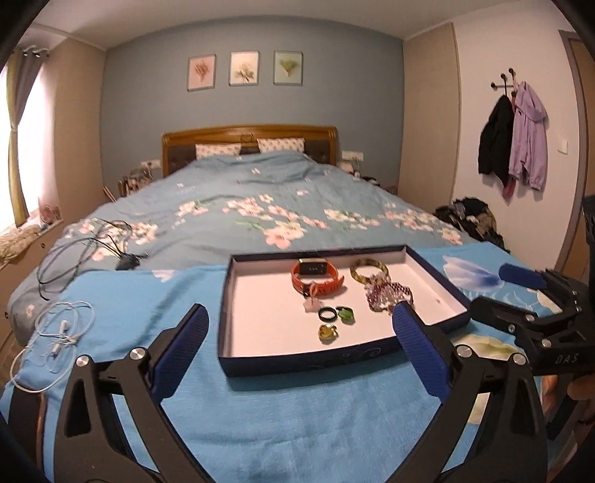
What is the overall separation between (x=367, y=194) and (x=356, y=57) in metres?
1.909

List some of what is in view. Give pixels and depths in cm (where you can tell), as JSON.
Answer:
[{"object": "white cord", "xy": [55, 330]}, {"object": "box tray", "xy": [238, 297], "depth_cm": 28.8}]

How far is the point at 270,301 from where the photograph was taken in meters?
0.283

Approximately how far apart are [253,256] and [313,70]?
239.3 centimetres

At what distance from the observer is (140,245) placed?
61.9 centimetres

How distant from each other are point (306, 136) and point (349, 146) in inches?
20.38

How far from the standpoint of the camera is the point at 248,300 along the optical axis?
28.3 centimetres

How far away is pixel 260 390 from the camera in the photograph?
168 mm

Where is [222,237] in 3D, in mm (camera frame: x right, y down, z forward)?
(-196, -5, 554)

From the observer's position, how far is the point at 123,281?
0.285 metres

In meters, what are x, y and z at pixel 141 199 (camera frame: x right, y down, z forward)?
(-0.862, -0.220, 1.015)

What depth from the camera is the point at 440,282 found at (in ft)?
0.955

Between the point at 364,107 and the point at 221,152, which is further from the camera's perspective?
the point at 364,107

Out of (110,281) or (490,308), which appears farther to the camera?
(110,281)

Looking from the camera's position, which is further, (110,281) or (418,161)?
(418,161)

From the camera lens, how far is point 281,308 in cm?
27.3

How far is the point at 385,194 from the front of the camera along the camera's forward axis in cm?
122.7

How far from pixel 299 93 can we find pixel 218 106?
831 mm
